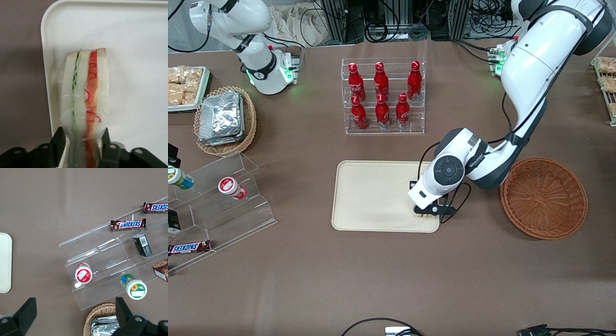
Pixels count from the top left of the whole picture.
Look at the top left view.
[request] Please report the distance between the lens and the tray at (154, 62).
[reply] Approximately 19.5 cm.
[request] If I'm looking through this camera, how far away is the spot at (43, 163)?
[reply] Approximately 9.2 cm.
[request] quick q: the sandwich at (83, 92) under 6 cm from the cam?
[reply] No.
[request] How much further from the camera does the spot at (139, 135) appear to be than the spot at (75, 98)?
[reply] Approximately 9.5 cm.
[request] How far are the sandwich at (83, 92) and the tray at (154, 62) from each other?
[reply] Approximately 11.9 cm.
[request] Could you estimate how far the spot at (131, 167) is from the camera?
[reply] Approximately 10.0 cm.
